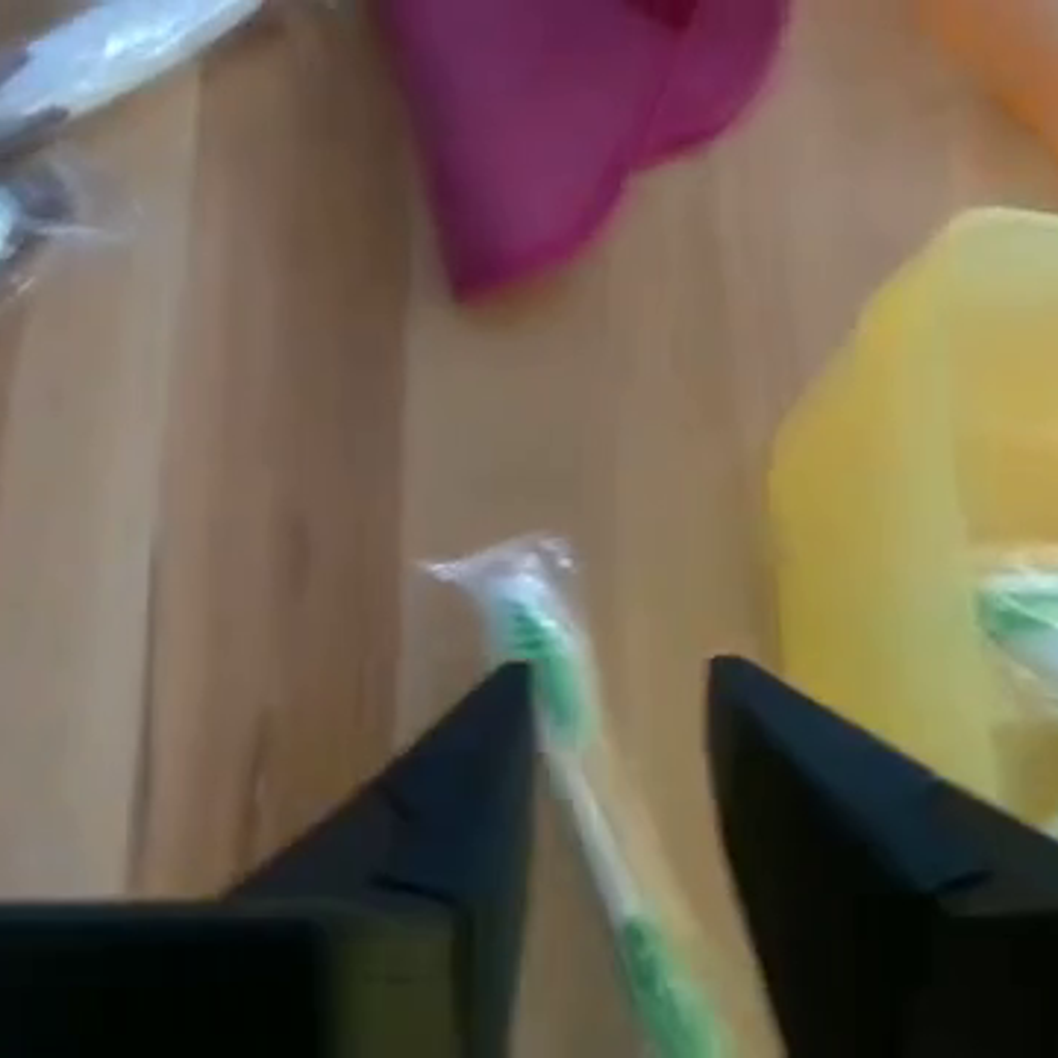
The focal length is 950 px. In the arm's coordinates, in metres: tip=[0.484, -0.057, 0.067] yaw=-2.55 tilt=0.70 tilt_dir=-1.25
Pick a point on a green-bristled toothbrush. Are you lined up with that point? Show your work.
Green-bristled toothbrush: pixel (536, 633)
Spot straight below the gripper: (517, 744)
Offset right in the image ≈ 0.001 m
Offset up in the image ≈ 0.017 m
Image right, in the arm's axes = (cos(yaw), sin(yaw)) = (cos(-2.55), sin(-2.55)) = (-0.830, -0.558)
Image up, in the arm's axes = (-sin(yaw), cos(yaw)) = (0.558, -0.830)
Move = offset right × image right + offset up × image up = 0.001 × (-0.830, -0.558) + 0.017 × (0.558, -0.830) = (0.009, -0.015) m
Goal = tip + move = (0.484, -0.057) + (0.009, -0.015) = (0.493, -0.072) m
Length of the move = √(0.009² + (-0.015)²) = 0.017 m
Lined up (within 0.02 m)? 0.017 < 0.02, so yes
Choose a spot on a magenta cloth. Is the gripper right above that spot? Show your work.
Magenta cloth: pixel (562, 89)
Spot straight below the gripper: (517, 744)
Offset right in the image ≈ 0.004 m
Offset up in the image ≈ 0.133 m
Image right, in the arm's axes = (cos(yaw), sin(yaw)) = (cos(-2.55), sin(-2.55)) = (-0.830, -0.558)
Image up, in the arm's axes = (-sin(yaw), cos(yaw)) = (0.558, -0.830)
Move = offset right × image right + offset up × image up = 0.004 × (-0.830, -0.558) + 0.133 × (0.558, -0.830) = (0.071, -0.113) m
Goal = tip + move = (0.484, -0.057) + (0.071, -0.113) = (0.555, -0.170) m
Length of the move = √(0.071² + (-0.113)²) = 0.133 m
Lined up (within 0.02 m)? 0.133 ≥ 0.02, so no
